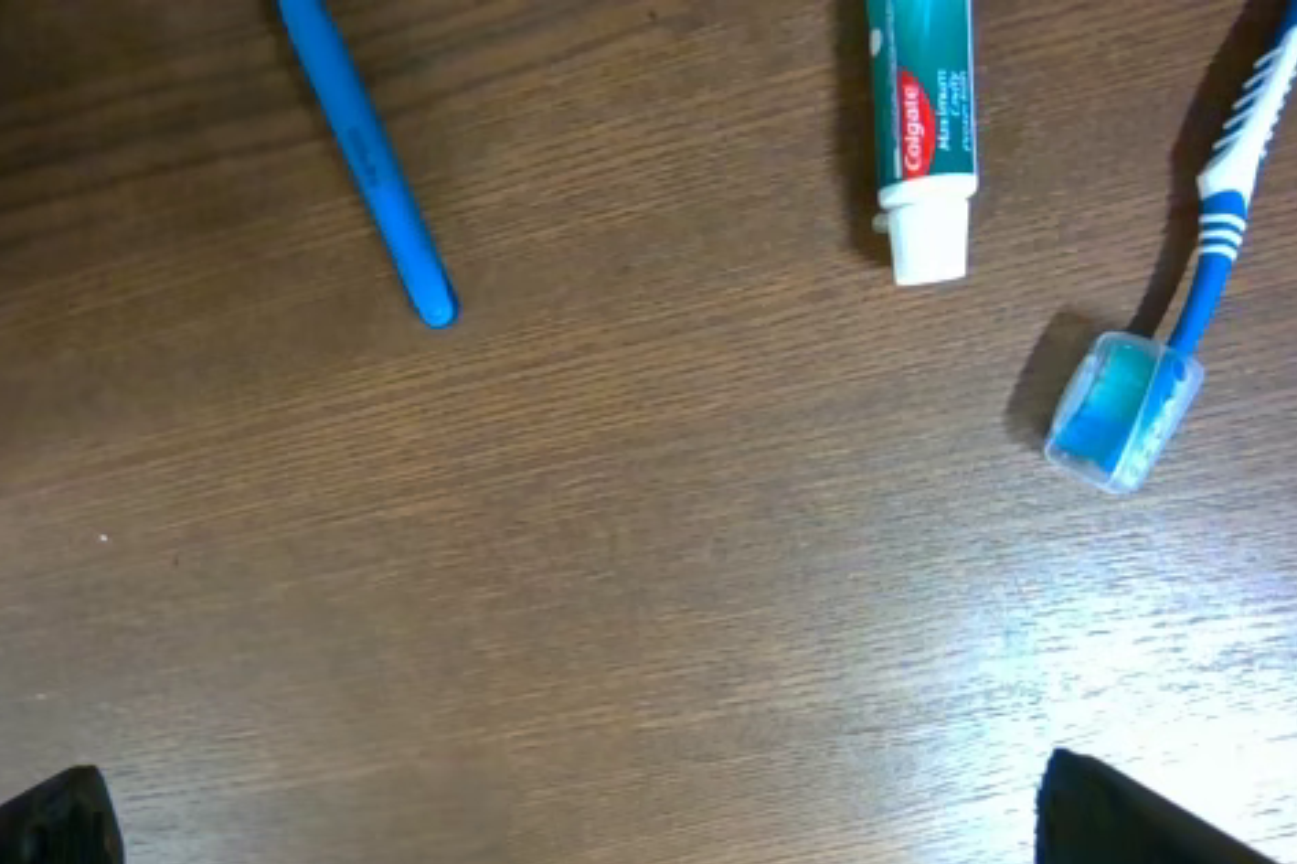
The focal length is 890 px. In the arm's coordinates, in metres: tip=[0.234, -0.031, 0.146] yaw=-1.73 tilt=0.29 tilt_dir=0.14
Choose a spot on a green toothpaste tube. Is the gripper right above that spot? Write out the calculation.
Green toothpaste tube: at (930, 141)
Where the gripper would land: (594, 528)
Offset right in the image ≈ 0.077 m
Offset up in the image ≈ 0.097 m
Image right, in the arm's axes = (cos(yaw), sin(yaw)) = (cos(-1.73), sin(-1.73)) = (-0.159, -0.987)
Image up, in the arm's axes = (-sin(yaw), cos(yaw)) = (0.987, -0.159)
Move = offset right · image right + offset up · image up = 0.077 · (-0.159, -0.987) + 0.097 · (0.987, -0.159) = (0.083, -0.091) m
New position = tip + move = (0.234, -0.031) + (0.083, -0.091) = (0.317, -0.122) m
Length of the move = √(0.083² + (-0.091)²) = 0.123 m
Lined up (within 0.02 m)? 0.123 ≥ 0.02, so no
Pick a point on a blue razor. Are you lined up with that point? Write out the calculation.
Blue razor: at (346, 108)
Where the gripper would land: (594, 528)
Offset right in the image ≈ -0.063 m
Offset up in the image ≈ 0.109 m
Image right, in the arm's axes = (cos(yaw), sin(yaw)) = (cos(-1.73), sin(-1.73)) = (-0.159, -0.987)
Image up, in the arm's axes = (-sin(yaw), cos(yaw)) = (0.987, -0.159)
Move = offset right · image right + offset up · image up = -0.063 · (-0.159, -0.987) + 0.109 · (0.987, -0.159) = (0.118, 0.045) m
New position = tip + move = (0.234, -0.031) + (0.118, 0.045) = (0.352, 0.014) m
Length of the move = √(0.118² + 0.045²) = 0.126 m
Lined up (within 0.02 m)? 0.126 ≥ 0.02, so no
